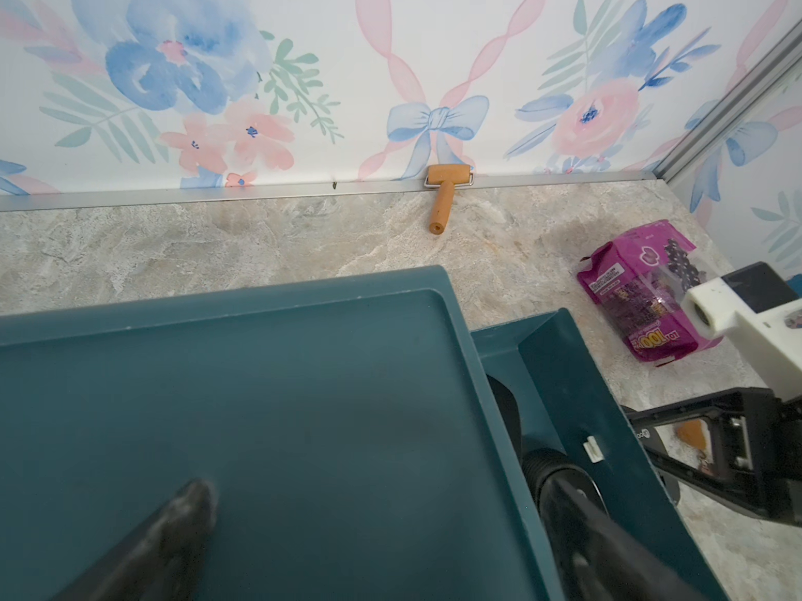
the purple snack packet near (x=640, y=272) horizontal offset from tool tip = 0.31 meters to the right.
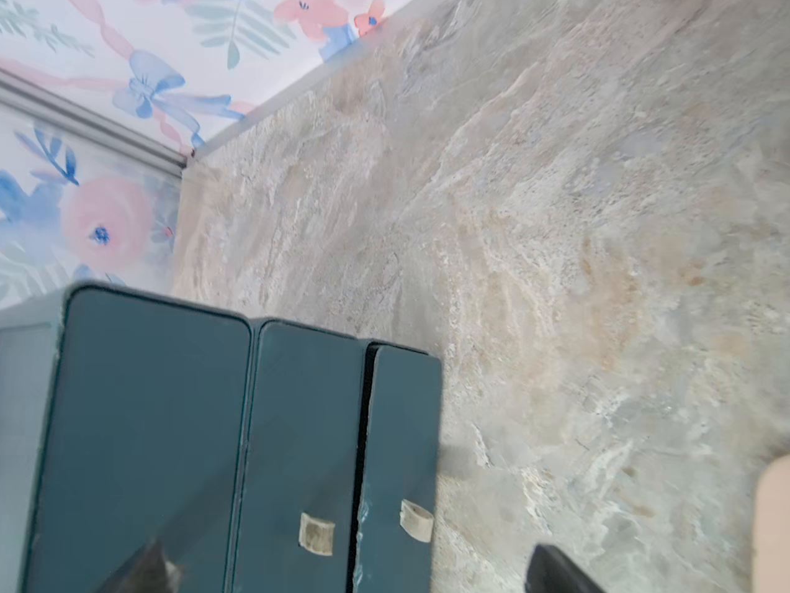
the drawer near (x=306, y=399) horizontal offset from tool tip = 0.03 meters to the left.
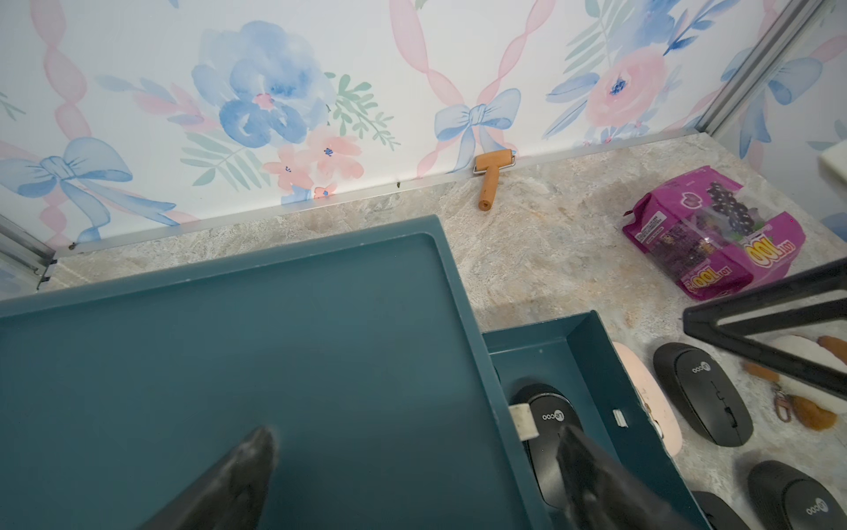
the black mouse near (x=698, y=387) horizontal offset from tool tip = 0.28 meters to the right.
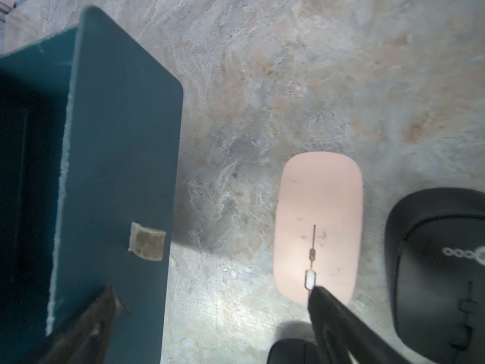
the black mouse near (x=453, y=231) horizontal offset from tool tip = 0.13 meters to the right.
